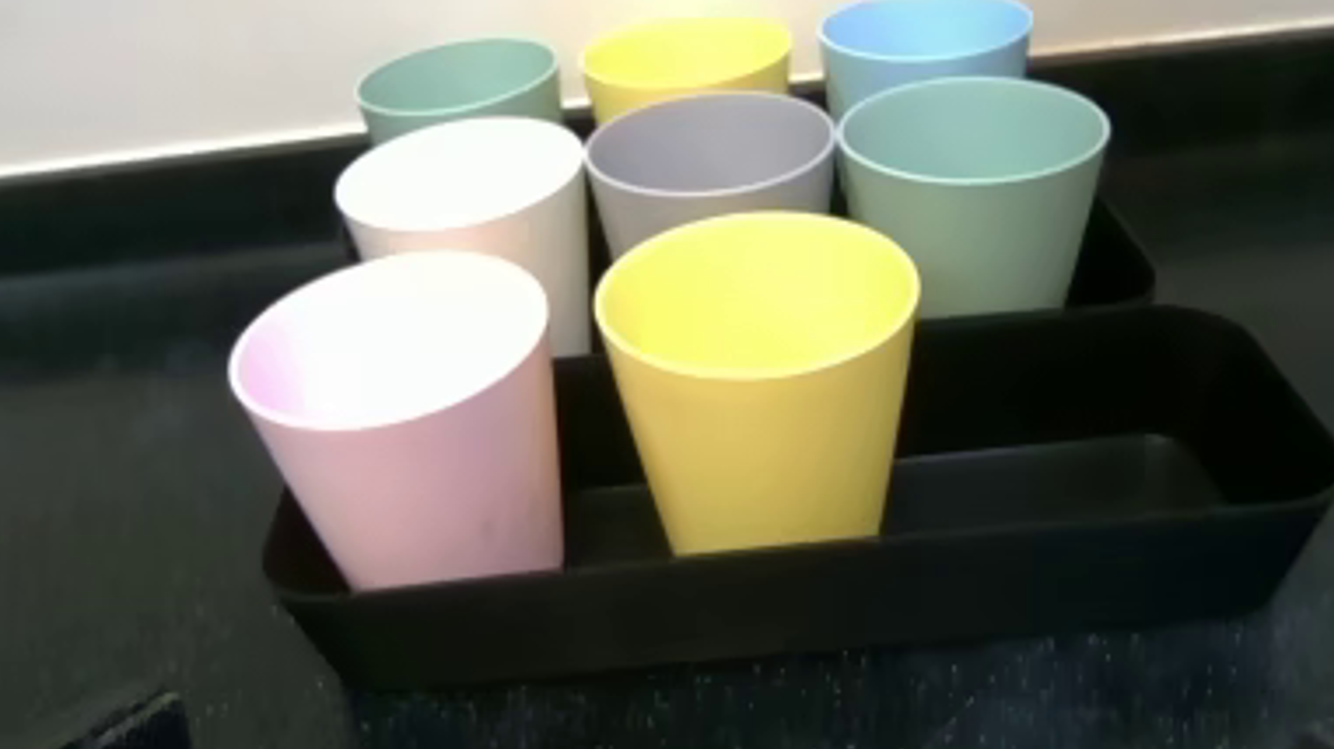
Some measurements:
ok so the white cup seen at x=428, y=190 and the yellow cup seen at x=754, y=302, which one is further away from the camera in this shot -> the white cup
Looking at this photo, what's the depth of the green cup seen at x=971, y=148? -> 0.369 m
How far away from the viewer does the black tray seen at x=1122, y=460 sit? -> 0.333 m
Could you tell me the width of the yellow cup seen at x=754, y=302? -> 0.063 m
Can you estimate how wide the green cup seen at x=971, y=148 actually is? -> 0.068 m
